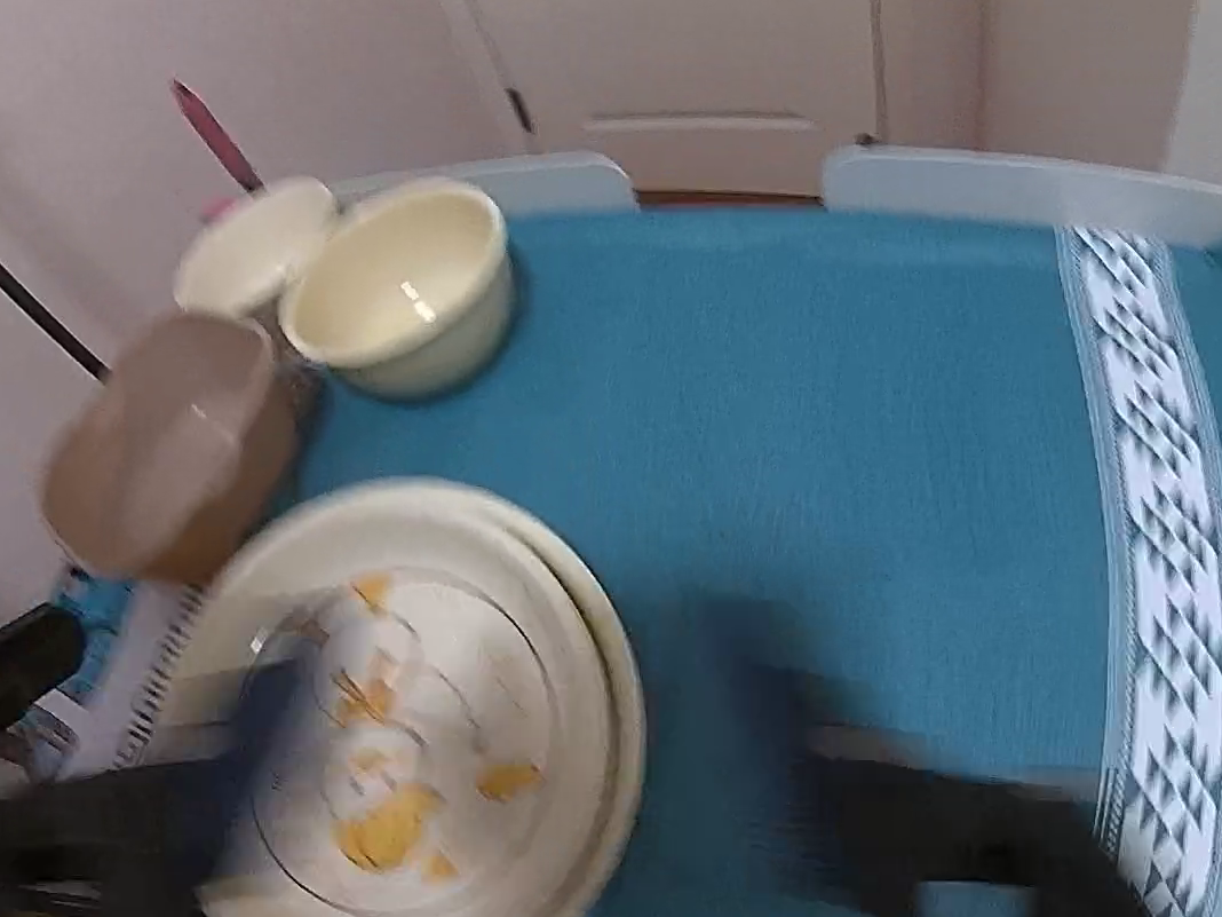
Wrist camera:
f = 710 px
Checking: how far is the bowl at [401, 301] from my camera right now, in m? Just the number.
0.356

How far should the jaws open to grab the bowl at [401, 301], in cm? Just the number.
10.7

